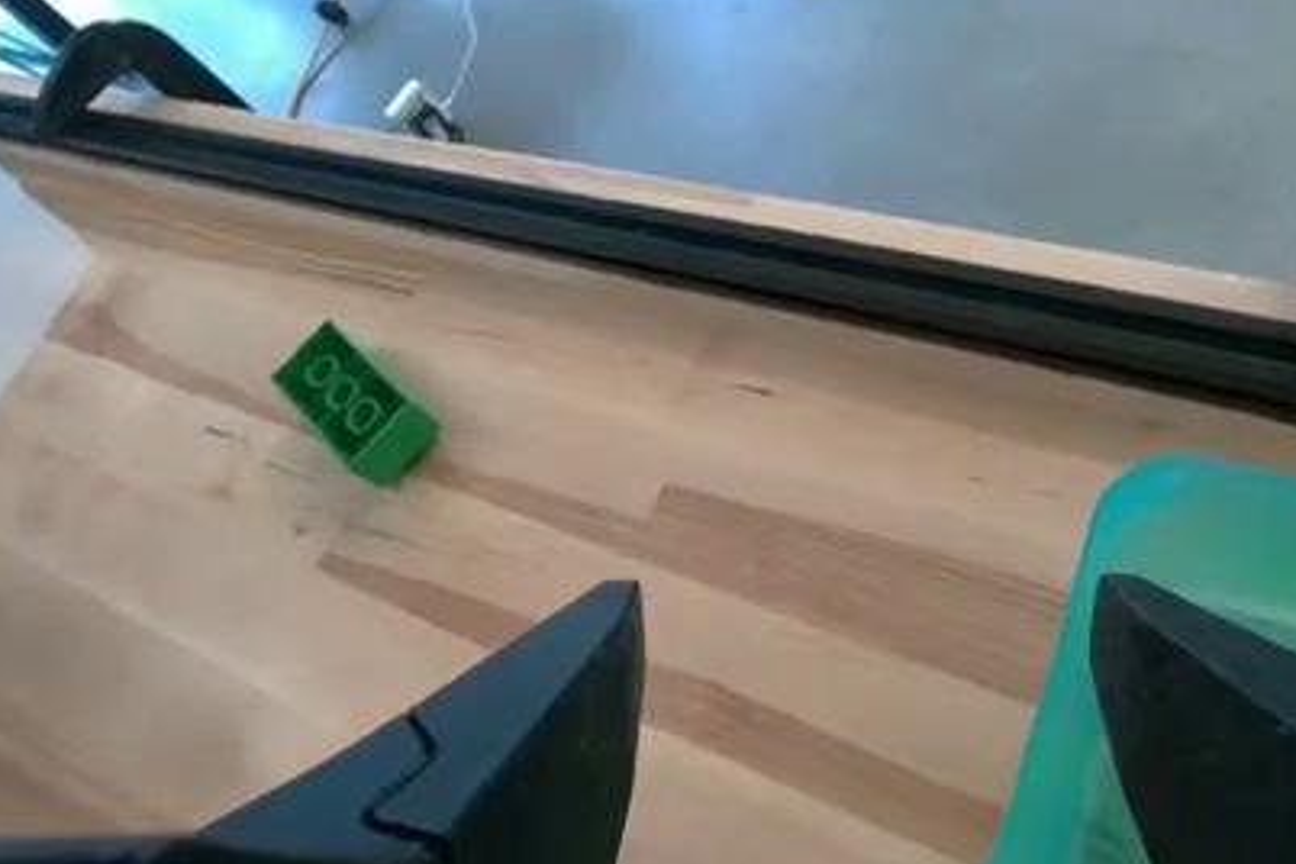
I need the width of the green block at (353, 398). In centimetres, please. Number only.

3.1

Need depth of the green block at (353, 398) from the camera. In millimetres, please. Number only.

379

